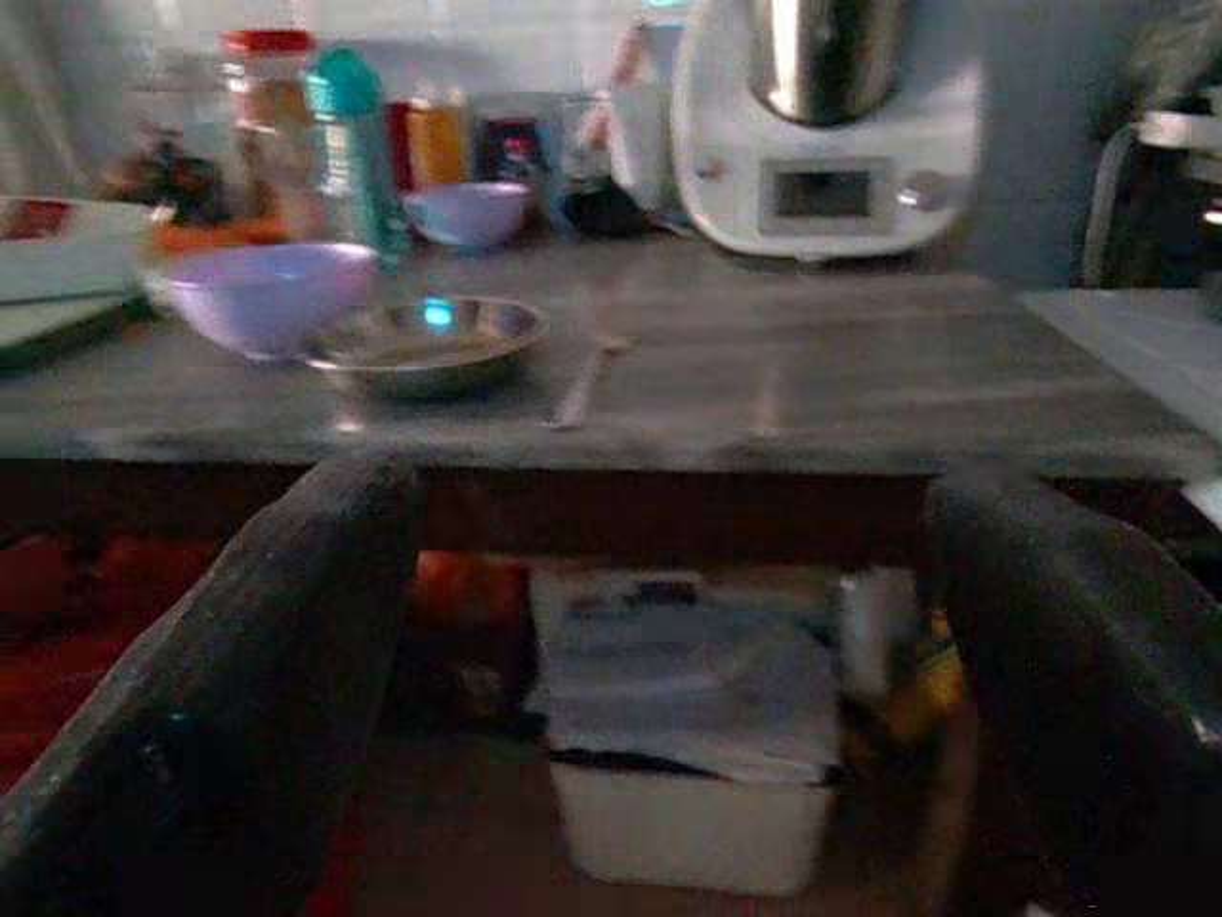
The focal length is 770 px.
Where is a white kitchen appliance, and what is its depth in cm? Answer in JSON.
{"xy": [808, 161], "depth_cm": 72.5}
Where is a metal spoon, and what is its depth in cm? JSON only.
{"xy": [569, 411], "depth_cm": 41.4}
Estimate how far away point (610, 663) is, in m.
0.890
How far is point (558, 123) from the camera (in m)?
0.956
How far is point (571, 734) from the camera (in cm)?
82.8
